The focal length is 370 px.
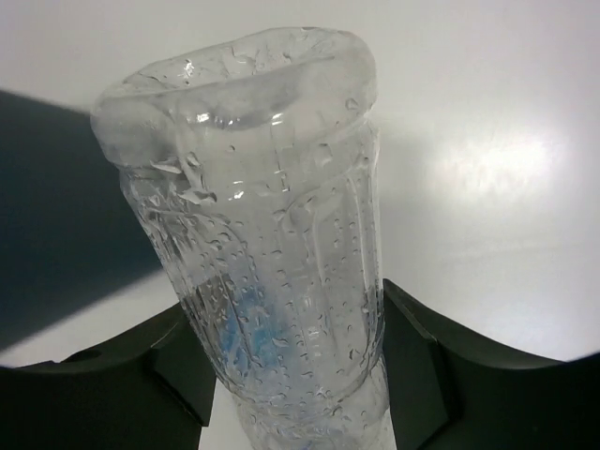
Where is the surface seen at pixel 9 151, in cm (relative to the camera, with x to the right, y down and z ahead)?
(-36.4, -9.6, 44.7)

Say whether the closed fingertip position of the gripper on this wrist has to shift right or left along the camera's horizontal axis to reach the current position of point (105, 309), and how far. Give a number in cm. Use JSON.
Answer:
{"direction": "left", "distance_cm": 23.7}

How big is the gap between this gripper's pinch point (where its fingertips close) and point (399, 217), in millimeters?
205

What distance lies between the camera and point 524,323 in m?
0.314

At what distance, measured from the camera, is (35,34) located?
41.6 cm

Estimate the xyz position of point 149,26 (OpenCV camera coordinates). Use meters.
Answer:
(-0.162, -0.209, 0.376)

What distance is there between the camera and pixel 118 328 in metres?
0.434

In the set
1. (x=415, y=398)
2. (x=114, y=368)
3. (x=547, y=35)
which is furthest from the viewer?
(x=547, y=35)

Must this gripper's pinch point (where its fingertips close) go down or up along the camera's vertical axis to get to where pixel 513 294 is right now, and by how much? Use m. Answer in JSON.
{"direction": "down", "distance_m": 0.034}

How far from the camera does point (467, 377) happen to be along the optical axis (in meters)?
0.064

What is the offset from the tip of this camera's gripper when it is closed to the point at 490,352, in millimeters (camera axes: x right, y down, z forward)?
(40, 3, -75)

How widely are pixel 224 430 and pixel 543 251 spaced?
14.57 inches

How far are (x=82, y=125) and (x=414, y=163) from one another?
0.366 metres

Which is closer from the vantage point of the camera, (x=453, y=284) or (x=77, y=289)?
(x=453, y=284)

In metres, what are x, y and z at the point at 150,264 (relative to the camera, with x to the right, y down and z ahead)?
(-0.175, 0.040, 0.412)

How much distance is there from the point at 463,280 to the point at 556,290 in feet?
0.240

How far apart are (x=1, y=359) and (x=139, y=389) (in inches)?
23.18

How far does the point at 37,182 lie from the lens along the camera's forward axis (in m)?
0.441

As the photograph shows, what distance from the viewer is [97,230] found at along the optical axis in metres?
0.425

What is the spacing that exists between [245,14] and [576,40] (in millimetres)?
281

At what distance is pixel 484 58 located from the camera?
0.299 metres

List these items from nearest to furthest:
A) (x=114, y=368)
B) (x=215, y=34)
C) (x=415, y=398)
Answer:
(x=114, y=368) < (x=415, y=398) < (x=215, y=34)

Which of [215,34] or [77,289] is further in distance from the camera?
[77,289]

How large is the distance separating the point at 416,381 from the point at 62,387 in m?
0.077

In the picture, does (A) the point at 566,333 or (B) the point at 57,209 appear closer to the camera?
(A) the point at 566,333

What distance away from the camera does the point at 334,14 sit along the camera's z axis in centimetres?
32.7

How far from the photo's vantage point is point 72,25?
401 mm
